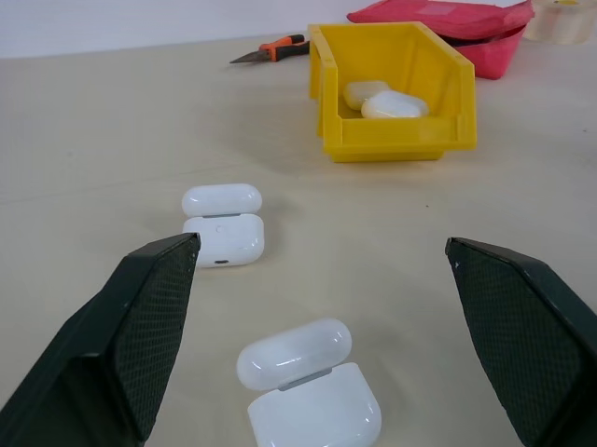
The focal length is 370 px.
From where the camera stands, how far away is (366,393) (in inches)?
6.26

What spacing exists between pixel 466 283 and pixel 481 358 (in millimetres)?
18

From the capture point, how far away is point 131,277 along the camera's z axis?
0.069 meters

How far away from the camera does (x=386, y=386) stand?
172 mm

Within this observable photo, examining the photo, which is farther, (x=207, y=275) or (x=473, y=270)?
(x=207, y=275)

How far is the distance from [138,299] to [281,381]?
11.7 centimetres

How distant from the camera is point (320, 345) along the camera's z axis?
0.168 m

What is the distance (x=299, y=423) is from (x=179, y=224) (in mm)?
168

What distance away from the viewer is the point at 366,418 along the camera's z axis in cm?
15.2

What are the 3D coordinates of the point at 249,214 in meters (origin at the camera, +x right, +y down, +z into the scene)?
(-0.030, -0.006, 0.247)

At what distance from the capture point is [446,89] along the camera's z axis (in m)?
0.320

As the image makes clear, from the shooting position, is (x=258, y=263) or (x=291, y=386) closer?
(x=291, y=386)

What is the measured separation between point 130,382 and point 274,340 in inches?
4.57

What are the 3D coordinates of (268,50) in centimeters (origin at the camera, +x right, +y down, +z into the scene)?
(-3.7, -25.3, 53.2)

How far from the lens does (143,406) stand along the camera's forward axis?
0.217 ft

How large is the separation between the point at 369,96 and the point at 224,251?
24.4cm

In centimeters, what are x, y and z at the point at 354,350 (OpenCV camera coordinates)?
(3.1, 6.5, 18.7)

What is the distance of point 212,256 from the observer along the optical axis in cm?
22.8

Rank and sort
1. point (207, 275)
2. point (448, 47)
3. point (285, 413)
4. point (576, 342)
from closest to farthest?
1. point (576, 342)
2. point (285, 413)
3. point (207, 275)
4. point (448, 47)

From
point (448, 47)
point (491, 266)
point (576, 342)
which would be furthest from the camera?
point (448, 47)

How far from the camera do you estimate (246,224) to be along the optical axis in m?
0.241

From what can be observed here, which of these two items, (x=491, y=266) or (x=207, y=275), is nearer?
(x=491, y=266)

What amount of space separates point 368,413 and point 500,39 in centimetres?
47.3
